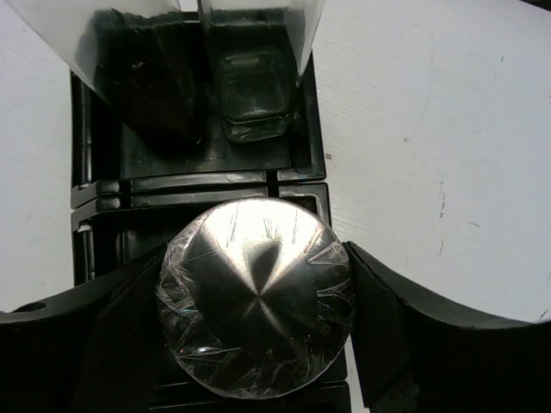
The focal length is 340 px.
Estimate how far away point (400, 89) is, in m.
0.309
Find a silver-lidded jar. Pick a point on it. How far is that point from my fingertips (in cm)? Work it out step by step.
Where the fingertips would meet: at (261, 249), depth: about 14.9 cm
Silver-lidded jar: at (254, 301), depth: about 11.0 cm
Forward = object depth - fingertip depth = 11.0 - 14.9 = -3.9 cm
Right of the fingertips: about -0.1 cm
Down from the fingertips: about 1.3 cm
Straight-line distance = sqrt(forward^2 + right^2 + down^2) = sqrt((-3.9)^2 + (-0.1)^2 + 1.3^2) = 4.1 cm
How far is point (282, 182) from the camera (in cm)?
20.9
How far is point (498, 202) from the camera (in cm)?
30.2
